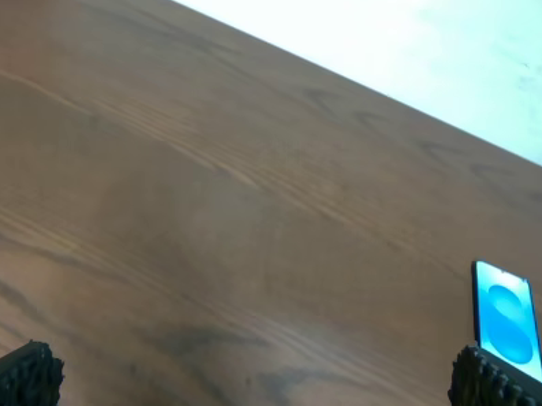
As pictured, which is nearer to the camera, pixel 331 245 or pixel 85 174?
pixel 85 174

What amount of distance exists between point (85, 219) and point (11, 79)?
0.226m

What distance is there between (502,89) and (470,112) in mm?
60

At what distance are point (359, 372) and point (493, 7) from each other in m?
0.567

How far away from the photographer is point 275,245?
0.477 metres

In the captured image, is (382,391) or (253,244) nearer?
(382,391)

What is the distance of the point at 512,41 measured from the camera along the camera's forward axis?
68.4cm

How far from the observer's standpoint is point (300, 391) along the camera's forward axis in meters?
0.377

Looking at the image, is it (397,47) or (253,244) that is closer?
(253,244)

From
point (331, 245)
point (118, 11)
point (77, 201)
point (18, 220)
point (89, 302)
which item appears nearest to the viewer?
point (89, 302)

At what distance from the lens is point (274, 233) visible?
489mm

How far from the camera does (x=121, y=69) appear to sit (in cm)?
59.5

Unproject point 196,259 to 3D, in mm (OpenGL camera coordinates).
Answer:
(-73, -55, -433)

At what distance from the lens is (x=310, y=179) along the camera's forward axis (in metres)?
0.567

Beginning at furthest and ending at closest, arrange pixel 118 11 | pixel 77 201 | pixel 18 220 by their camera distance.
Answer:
pixel 118 11 → pixel 77 201 → pixel 18 220

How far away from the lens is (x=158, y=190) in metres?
0.475

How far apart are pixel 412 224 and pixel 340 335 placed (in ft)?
0.688

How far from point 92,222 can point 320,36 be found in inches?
20.12

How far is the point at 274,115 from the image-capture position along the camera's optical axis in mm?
637

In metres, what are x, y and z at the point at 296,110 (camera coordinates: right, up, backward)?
(0.037, 0.137, -0.663)

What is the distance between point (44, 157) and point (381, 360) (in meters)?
0.395

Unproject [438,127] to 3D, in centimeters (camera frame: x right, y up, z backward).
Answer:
(28.3, 12.7, -76.1)

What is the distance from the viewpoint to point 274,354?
39.3 cm
